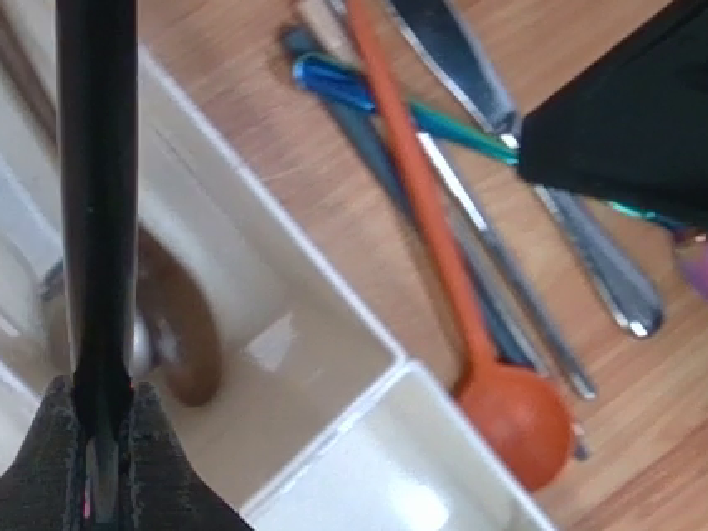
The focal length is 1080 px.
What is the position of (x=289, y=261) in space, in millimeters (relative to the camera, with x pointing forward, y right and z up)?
(302, -19, 1)

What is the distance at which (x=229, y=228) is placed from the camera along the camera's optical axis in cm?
32.4

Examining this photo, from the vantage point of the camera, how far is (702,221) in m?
0.194

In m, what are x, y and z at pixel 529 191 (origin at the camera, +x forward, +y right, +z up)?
(0.372, 0.054, 0.024)

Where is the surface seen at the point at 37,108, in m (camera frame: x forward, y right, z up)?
(0.292, -0.089, 0.044)

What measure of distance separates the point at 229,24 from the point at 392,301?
0.344 feet

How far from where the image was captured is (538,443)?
1.244 feet

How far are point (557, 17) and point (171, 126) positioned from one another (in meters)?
0.135

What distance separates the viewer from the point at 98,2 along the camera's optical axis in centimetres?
9.9

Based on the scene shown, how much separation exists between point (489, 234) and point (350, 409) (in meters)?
0.101

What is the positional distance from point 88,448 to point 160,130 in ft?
0.661

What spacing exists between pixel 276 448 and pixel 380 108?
10.5 centimetres

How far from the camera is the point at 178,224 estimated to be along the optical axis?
31.7cm

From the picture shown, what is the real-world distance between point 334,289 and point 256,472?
0.182ft

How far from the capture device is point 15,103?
0.951ft

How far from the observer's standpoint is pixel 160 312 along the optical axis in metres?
0.313

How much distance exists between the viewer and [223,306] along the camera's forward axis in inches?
12.89

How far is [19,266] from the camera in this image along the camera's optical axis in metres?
0.299
